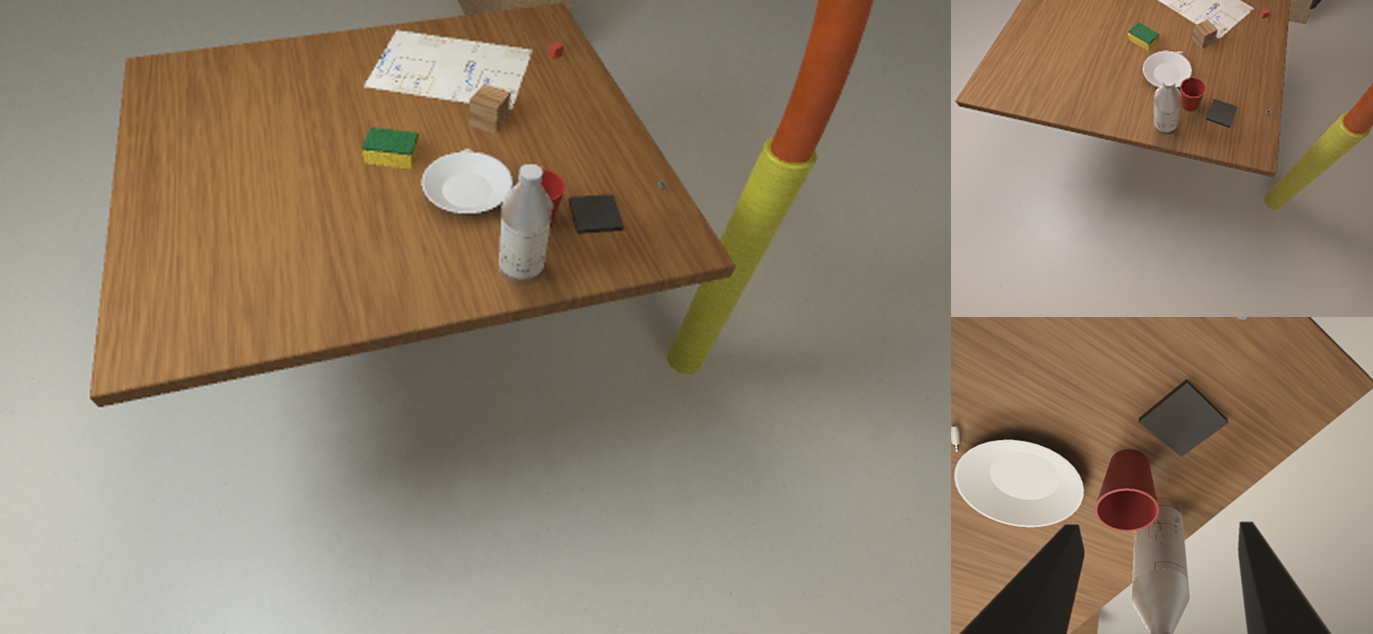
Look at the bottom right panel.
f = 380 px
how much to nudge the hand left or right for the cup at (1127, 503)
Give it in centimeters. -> left: 6.7 cm
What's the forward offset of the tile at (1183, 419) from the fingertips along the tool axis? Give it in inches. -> roughly 12.3 in
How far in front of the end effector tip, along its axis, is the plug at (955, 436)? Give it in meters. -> roughly 0.292 m
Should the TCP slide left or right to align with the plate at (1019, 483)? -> left
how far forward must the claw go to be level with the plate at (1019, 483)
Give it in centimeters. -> roughly 31.4 cm
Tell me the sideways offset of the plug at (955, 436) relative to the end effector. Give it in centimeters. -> left: 25.6 cm
